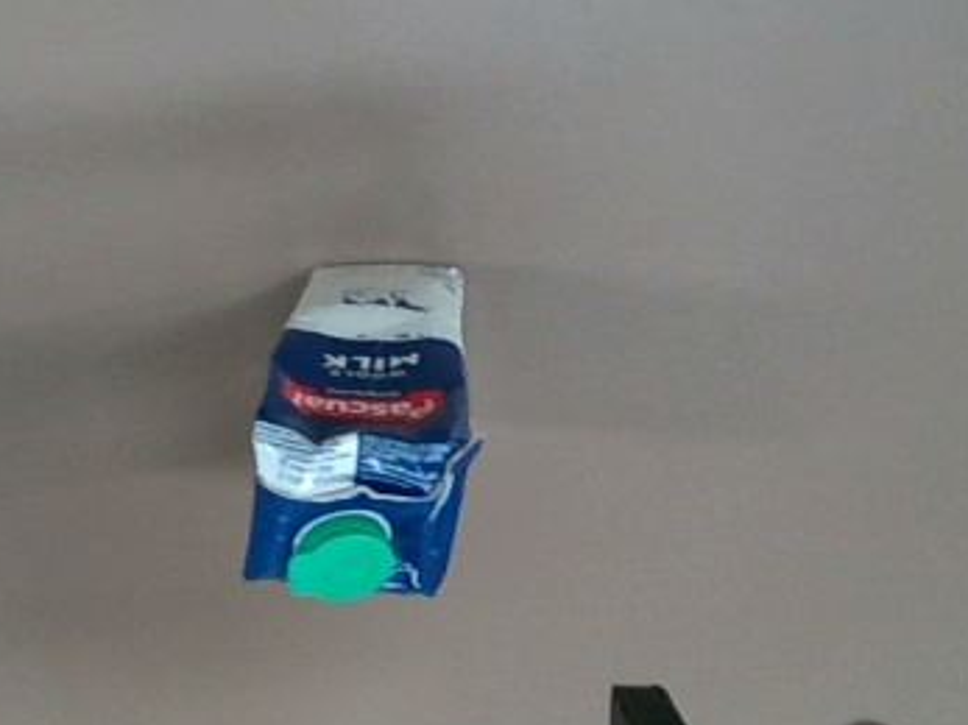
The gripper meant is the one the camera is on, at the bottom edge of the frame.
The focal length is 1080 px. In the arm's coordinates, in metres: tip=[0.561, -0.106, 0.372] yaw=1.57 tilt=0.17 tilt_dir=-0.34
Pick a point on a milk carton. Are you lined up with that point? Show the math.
Milk carton: at (364, 436)
Going straight down, the gripper lands at: (375, 227)
Gap right in the picture ≈ 0.003 m
Gap up in the picture ≈ -0.029 m
Picture right, in the arm's axes = (cos(yaw), sin(yaw)) = (cos(1.57), sin(1.57)) = (0.001, 1.000)
Picture up, in the arm's axes = (-sin(yaw), cos(yaw)) = (-1.000, 0.001)
Move = gap right × picture right + gap up × picture up = 0.003 × (0.001, 1.000) + (-0.029) × (-1.000, 0.001) = (0.029, 0.003) m
New position = tip + move = (0.561, -0.106) + (0.029, 0.003) = (0.590, -0.103) m
Length of the move = √(0.029² + 0.003²) = 0.029 m
Lined up (within 0.02 m)? 0.029 ≥ 0.02, so no
